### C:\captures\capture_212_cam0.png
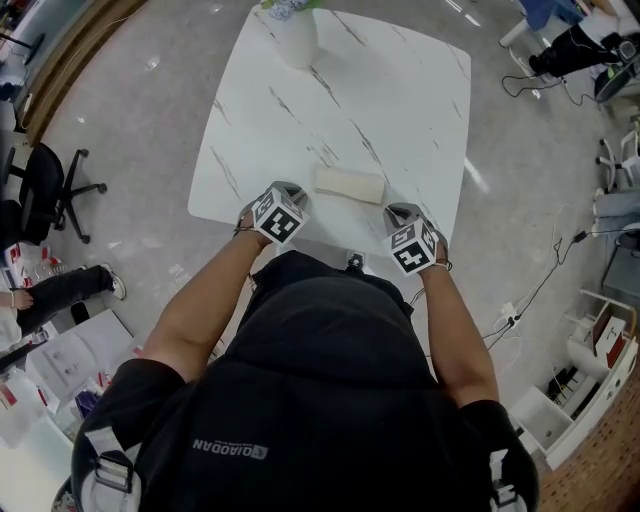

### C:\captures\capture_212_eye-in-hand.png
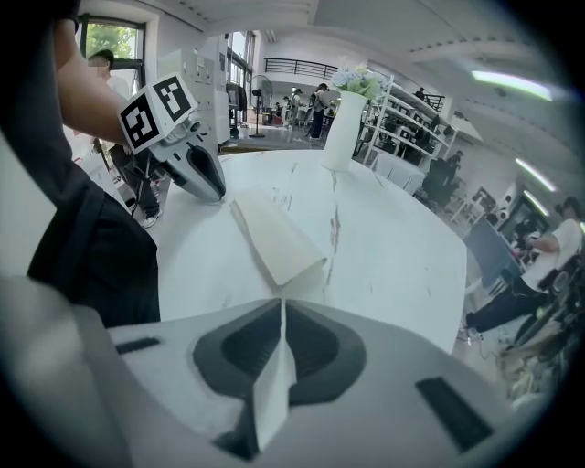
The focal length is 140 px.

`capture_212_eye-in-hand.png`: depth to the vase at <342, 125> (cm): 32
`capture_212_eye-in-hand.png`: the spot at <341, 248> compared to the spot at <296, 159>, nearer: spot at <341, 248>
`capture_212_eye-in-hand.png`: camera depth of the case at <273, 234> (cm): 17
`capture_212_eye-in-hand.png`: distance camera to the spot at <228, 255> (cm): 16
